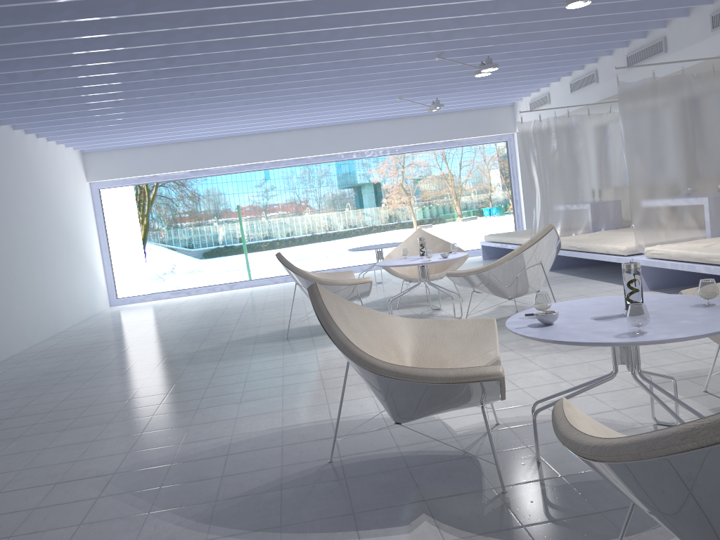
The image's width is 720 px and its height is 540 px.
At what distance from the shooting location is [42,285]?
747 centimetres

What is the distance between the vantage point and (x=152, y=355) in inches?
215

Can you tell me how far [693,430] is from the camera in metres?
1.07

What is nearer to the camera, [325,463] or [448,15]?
[325,463]

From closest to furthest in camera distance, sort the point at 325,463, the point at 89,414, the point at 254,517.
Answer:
the point at 254,517, the point at 325,463, the point at 89,414

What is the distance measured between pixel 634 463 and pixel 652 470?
0.03 m

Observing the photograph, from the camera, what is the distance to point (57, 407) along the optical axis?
4.09m

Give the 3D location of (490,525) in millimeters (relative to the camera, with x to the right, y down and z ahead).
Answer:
(408, 800, 1951)

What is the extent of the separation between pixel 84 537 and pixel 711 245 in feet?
15.7

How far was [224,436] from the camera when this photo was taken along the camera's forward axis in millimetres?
3094

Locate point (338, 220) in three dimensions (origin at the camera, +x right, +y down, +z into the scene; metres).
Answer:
(-0.41, -0.96, 12.02)

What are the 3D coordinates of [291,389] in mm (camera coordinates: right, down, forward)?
(-417, 730, 3797)

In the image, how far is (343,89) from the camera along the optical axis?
7.31 m

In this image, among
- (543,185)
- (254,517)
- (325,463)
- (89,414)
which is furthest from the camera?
(543,185)

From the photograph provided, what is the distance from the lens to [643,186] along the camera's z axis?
5.55m

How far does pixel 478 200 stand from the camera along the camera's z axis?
40.5 feet

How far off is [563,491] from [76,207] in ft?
28.4

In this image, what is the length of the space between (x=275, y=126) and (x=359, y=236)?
319 centimetres

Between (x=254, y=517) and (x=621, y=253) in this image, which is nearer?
(x=254, y=517)

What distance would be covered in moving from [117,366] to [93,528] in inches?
121

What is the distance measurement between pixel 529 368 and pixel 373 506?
1.73m

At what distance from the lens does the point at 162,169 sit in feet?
32.3
